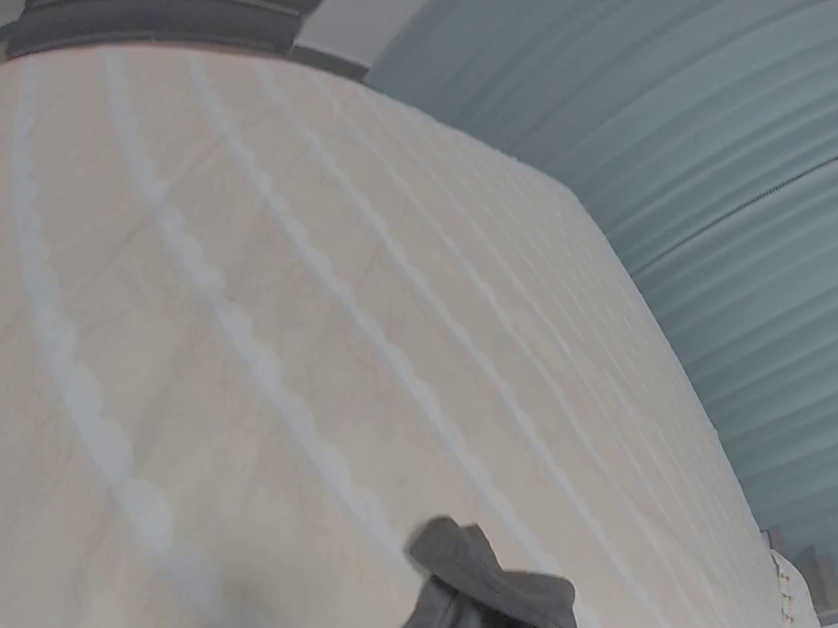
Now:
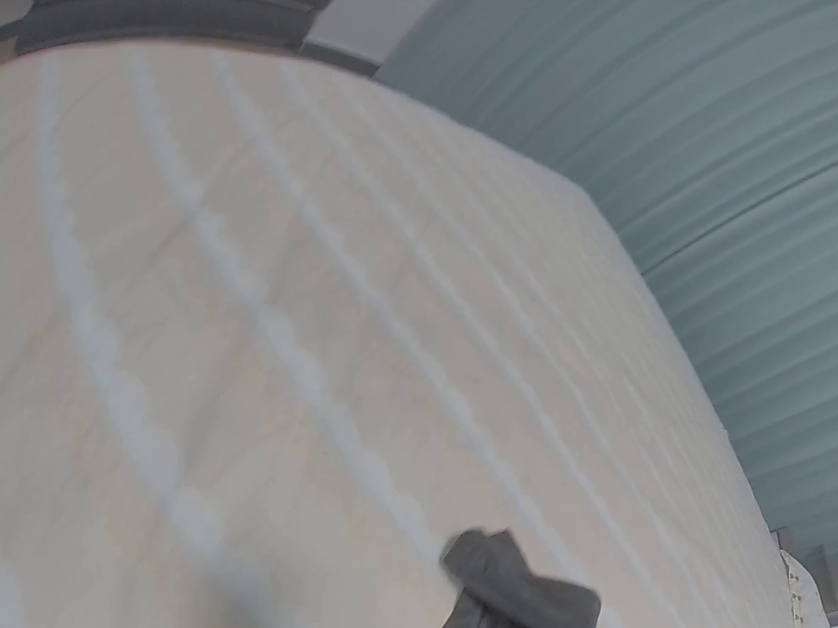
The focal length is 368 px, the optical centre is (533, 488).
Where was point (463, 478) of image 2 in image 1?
[427, 472]
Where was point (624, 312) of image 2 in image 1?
[609, 310]
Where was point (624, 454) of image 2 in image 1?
[604, 450]
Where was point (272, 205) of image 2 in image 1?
[242, 200]
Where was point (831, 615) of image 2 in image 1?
[821, 615]
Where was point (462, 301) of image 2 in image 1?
[434, 295]
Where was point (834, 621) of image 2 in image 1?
[824, 621]
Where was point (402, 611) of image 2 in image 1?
[358, 606]
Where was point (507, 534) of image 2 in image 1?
[476, 528]
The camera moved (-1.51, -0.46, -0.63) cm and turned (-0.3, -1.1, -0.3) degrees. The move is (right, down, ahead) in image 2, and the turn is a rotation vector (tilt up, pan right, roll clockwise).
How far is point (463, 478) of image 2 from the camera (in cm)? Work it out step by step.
Match in image 1: (427, 472)
Lens distortion: small
Without the rotation = (427, 472) rotated by (0.3, 1.1, 0.3) degrees = (435, 470)
Shift in x = 435 − 463 = -28 px
Pixels from centre = 435 − 533 = -98 px
Depth = (focal length × move right − pixels from centre × move ahead) ÷ shift = (368 × (-1.51) − (-98) × (-0.63)) ÷ (-28) = (-555.68 − 61.74) ÷ (-28) = -617.42 ÷ (-28) = 22.1 cm
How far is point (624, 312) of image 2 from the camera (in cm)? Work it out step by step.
Match in image 1: (609, 310)
Lens distortion: too large to triangulate
Depth ≈ 64.3 cm
